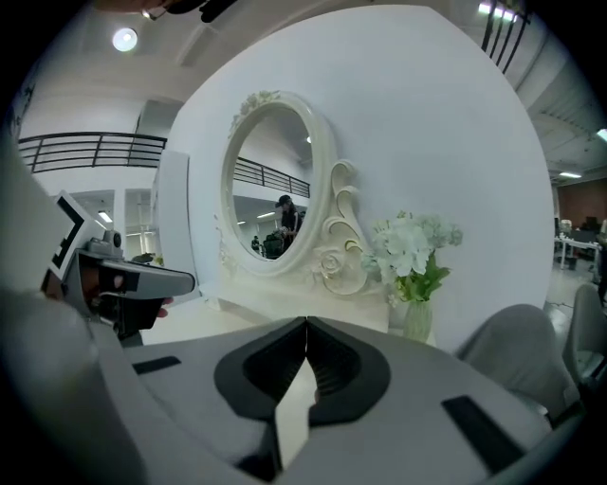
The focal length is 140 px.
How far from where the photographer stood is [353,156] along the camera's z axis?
0.31 metres

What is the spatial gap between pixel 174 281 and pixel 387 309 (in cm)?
37.1

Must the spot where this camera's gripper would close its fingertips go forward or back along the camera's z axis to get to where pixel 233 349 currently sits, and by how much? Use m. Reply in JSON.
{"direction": "back", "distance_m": 0.054}

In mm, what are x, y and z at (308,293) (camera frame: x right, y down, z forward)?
(9, 139, 387)

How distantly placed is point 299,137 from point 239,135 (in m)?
0.33

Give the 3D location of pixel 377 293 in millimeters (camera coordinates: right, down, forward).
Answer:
(160, 110, 287)

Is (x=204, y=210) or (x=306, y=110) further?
(x=204, y=210)

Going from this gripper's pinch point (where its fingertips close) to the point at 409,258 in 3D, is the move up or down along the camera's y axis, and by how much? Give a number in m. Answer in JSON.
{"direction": "up", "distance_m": 0.035}

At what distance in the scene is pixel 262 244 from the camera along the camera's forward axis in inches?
20.07

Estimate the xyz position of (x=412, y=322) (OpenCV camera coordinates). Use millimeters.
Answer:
(198, 148, 211)

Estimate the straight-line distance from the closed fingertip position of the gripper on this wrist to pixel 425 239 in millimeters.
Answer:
171

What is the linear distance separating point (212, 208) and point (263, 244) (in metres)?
0.43

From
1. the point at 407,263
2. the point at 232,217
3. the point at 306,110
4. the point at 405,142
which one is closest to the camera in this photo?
the point at 407,263

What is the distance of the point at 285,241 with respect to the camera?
442mm

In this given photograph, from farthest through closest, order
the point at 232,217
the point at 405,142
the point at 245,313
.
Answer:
1. the point at 232,217
2. the point at 245,313
3. the point at 405,142

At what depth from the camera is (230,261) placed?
0.58 m

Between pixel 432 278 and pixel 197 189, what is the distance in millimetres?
1191

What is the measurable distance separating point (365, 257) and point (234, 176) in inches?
24.91

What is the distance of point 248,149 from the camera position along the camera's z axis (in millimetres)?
512

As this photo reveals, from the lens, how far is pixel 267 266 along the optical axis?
0.45 metres

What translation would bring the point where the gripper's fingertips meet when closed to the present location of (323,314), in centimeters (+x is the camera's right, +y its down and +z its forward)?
(4.7, 10.1, 18.2)

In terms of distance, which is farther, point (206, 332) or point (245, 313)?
point (245, 313)

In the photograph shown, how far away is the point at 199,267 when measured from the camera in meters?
0.94

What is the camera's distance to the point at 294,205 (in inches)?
16.31

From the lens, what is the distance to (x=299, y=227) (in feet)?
1.33

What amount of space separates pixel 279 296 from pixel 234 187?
0.50 m

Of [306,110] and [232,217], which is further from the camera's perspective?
[232,217]
